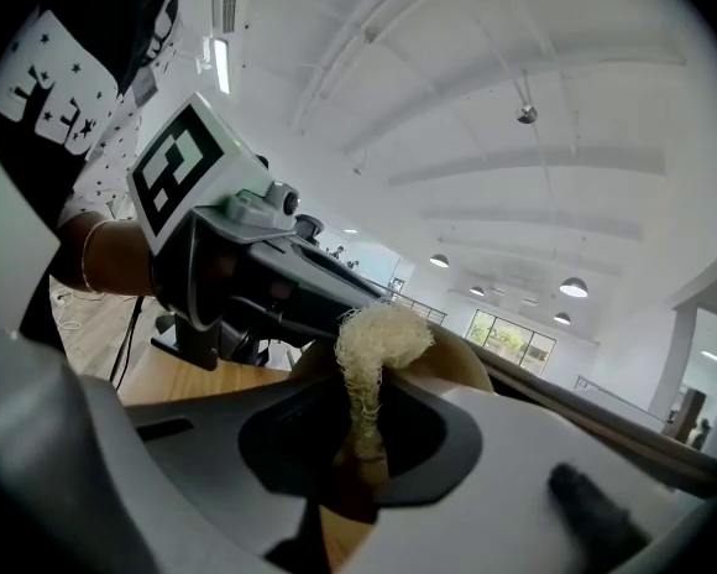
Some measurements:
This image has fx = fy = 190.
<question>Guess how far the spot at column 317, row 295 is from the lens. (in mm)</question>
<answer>99mm</answer>
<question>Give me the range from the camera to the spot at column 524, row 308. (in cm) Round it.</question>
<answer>481cm</answer>
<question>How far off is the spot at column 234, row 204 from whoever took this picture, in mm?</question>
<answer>85mm</answer>
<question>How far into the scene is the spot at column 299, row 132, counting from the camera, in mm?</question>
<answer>3391mm</answer>
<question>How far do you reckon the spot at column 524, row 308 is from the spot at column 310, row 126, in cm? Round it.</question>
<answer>790cm</answer>
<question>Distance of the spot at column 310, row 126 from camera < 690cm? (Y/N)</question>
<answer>Y</answer>
